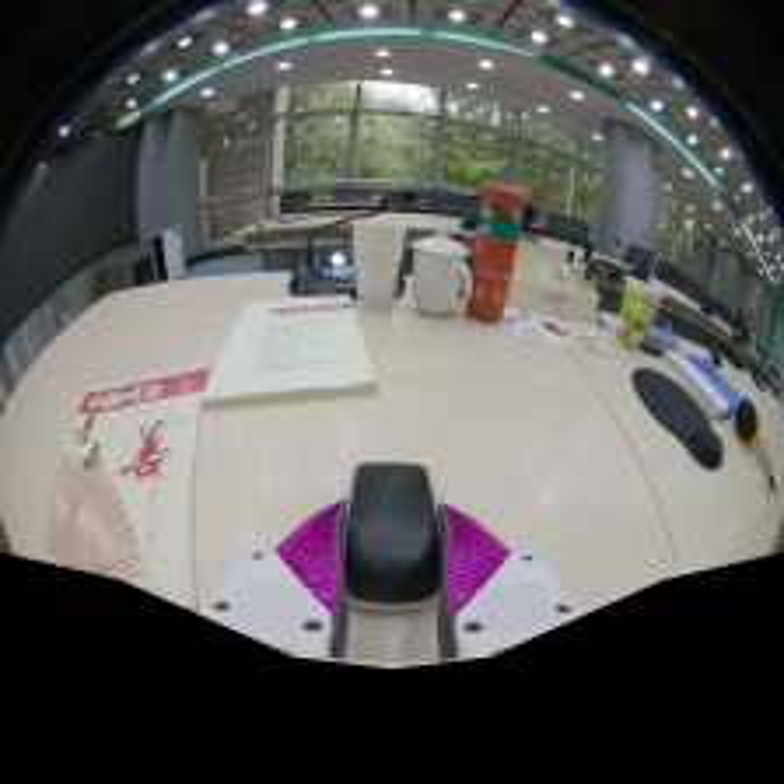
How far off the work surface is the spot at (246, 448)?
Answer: Approx. 0.0 cm.
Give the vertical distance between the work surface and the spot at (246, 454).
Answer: Approx. 0.0 cm.
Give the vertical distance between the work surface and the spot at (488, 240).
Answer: Approx. 13.2 cm.
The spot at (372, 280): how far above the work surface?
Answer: Approx. 5.4 cm.
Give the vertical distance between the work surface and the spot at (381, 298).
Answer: Approx. 2.4 cm.
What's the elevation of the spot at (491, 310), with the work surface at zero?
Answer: Approx. 2.3 cm.
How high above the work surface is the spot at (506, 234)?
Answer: Approx. 14.7 cm.
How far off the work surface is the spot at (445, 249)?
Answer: Approx. 11.0 cm.
